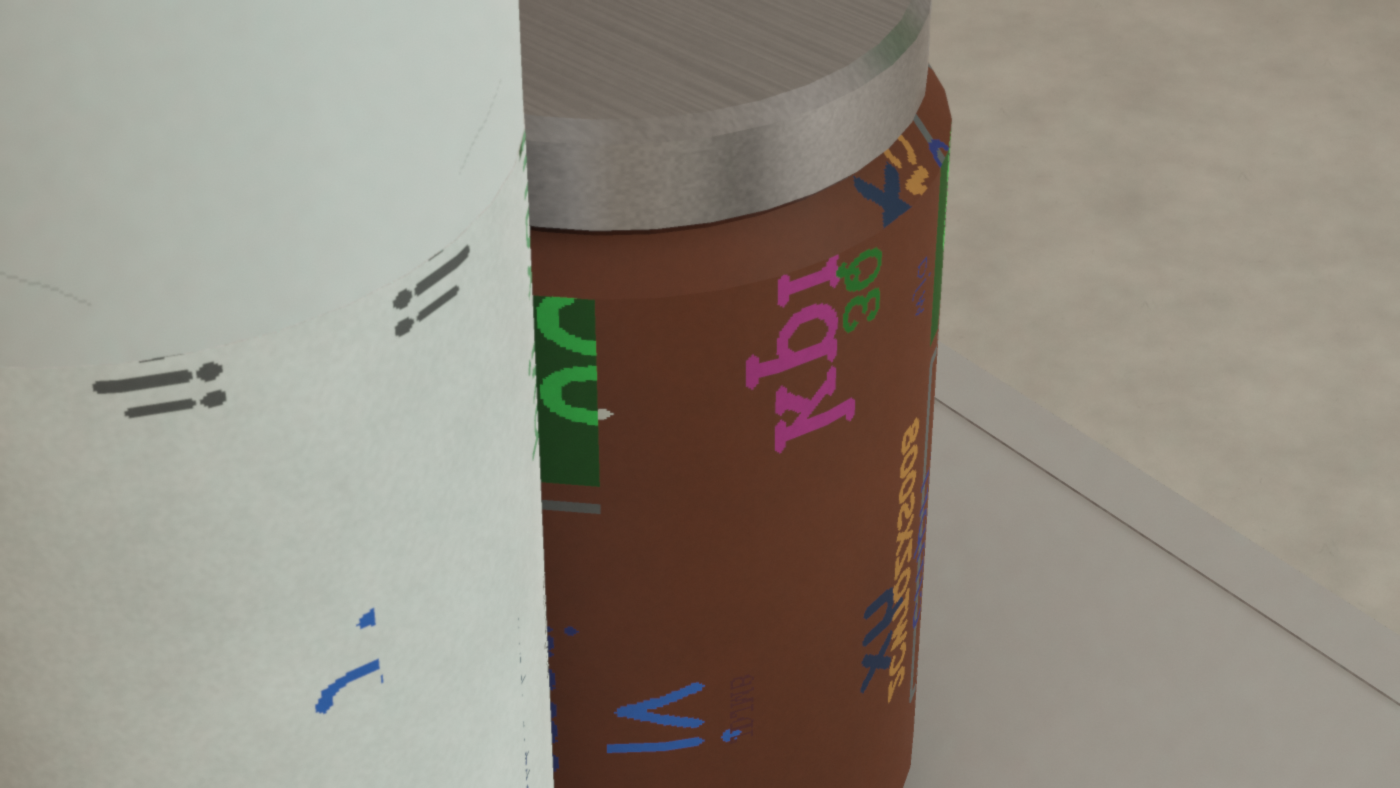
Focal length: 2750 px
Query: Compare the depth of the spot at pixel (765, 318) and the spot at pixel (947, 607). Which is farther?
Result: spot at pixel (947, 607)
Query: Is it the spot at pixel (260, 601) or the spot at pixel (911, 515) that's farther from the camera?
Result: spot at pixel (911, 515)
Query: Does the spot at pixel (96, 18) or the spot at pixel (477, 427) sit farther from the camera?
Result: spot at pixel (477, 427)
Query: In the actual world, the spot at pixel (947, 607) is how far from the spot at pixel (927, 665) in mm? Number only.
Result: 14
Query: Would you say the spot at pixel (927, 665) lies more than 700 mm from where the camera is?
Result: no
